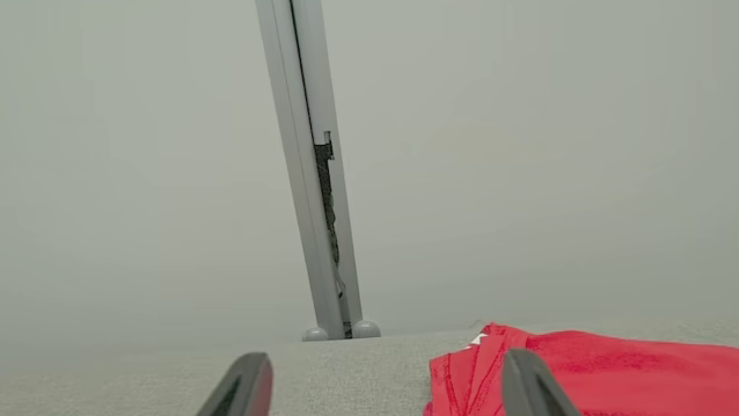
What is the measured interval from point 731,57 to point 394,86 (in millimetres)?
380

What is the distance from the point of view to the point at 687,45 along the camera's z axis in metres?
0.672

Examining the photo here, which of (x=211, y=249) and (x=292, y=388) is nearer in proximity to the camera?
(x=292, y=388)

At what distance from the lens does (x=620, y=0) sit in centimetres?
66.5

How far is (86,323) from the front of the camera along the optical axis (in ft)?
2.625

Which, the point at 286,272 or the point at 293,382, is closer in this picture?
the point at 293,382

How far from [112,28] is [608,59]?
561 mm

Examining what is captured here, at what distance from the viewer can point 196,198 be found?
74.6 cm

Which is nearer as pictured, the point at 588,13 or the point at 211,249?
the point at 588,13

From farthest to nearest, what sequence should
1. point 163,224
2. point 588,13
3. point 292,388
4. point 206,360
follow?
point 163,224, point 588,13, point 206,360, point 292,388

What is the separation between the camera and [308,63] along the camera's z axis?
0.705 metres

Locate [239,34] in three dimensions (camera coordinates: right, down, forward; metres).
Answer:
(-0.147, -0.191, 0.694)

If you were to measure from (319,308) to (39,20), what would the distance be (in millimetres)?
470

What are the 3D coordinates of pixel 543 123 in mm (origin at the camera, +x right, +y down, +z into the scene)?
(206, -98, 705)

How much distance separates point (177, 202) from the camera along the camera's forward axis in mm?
749

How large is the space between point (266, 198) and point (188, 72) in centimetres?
16.8

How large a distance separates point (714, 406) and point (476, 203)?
467mm

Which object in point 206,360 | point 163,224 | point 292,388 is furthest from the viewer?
point 163,224

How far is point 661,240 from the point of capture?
733mm

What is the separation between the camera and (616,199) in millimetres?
724

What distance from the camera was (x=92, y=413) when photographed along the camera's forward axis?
403 millimetres

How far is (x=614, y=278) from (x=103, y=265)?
68.4 cm

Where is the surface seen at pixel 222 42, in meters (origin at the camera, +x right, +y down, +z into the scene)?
(-0.166, -0.184, 0.698)
